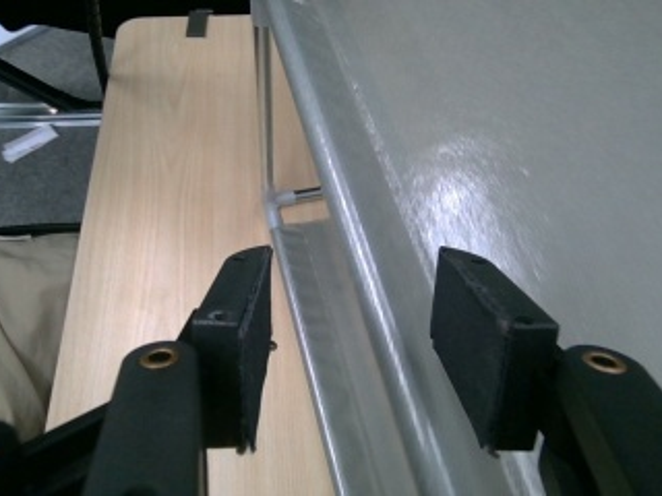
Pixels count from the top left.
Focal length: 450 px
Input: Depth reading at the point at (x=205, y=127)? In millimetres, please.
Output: 415 mm
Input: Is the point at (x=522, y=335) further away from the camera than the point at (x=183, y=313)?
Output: No
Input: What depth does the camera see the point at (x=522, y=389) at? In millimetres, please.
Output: 74 mm
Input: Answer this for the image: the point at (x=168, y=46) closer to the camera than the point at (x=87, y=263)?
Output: No
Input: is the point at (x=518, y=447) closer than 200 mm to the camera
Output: Yes
